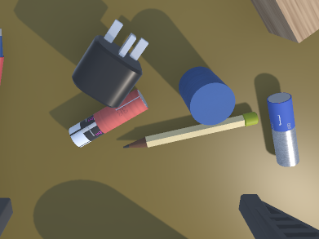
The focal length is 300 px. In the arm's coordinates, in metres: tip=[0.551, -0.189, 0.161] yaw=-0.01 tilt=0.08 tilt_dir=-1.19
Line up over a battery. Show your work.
Battery: at (108, 119)
Where the gripper would land: (120, 103)
Gap right in the picture ≈ -0.010 m
Gap up in the picture ≈ -0.011 m
Picture right, in the arm's axes = (cos(yaw), sin(yaw)) = (cos(-0.01), sin(-0.01)) = (1.000, -0.010)
Picture up, in the arm's axes = (-sin(yaw), cos(yaw)) = (0.010, 1.000)
Move = gap right × picture right + gap up × picture up = -0.010 × (1.000, -0.010) + (-0.011) × (0.010, 1.000) = (-0.010, -0.011) m
Goal = tip + move = (0.551, -0.189) + (-0.010, -0.011) = (0.541, -0.200) m
Length of the move = √((-0.010)² + (-0.011)²) = 0.015 m
Lined up already (within 0.02 m)? 0.015 < 0.02, so yes
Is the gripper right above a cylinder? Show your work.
Cylinder: at (206, 95)
Where the gripper would land: (120, 103)
Gap right in the picture ≈ 0.059 m
Gap up in the picture ≈ 0.016 m
Picture right, in the arm's axes = (cos(yaw), sin(yaw)) = (cos(-0.01), sin(-0.01)) = (1.000, -0.010)
Picture up, in the arm's axes = (-sin(yaw), cos(yaw)) = (0.010, 1.000)
Move = gap right × picture right + gap up × picture up = 0.059 × (1.000, -0.010) + 0.016 × (0.010, 1.000) = (0.059, 0.015) m
Goal = tip + move = (0.551, -0.189) + (0.059, 0.015) = (0.610, -0.174) m
Length of the move = √(0.059² + 0.015²) = 0.061 m
Lined up (within 0.02 m)? 0.061 ≥ 0.02, so no
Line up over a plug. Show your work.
Plug: at (109, 68)
Where the gripper would land: (120, 103)
Gap right in the picture ≈ -0.006 m
Gap up in the picture ≈ 0.036 m
Picture right, in the arm's axes = (cos(yaw), sin(yaw)) = (cos(-0.01), sin(-0.01)) = (1.000, -0.010)
Picture up, in the arm's axes = (-sin(yaw), cos(yaw)) = (0.010, 1.000)
Move = gap right × picture right + gap up × picture up = -0.006 × (1.000, -0.010) + 0.036 × (0.010, 1.000) = (-0.006, 0.036) m
Goal = tip + move = (0.551, -0.189) + (-0.006, 0.036) = (0.545, -0.153) m
Length of the move = √((-0.006)² + 0.036²) = 0.036 m
Lined up already (within 0.02 m)? 0.036 ≥ 0.02, so no
